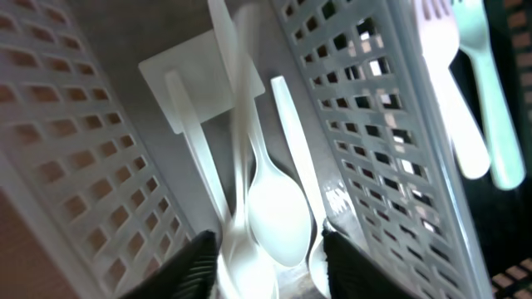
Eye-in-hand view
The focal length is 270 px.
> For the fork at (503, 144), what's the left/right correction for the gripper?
16.1 cm to the right
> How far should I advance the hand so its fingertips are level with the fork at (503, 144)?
9.4 cm
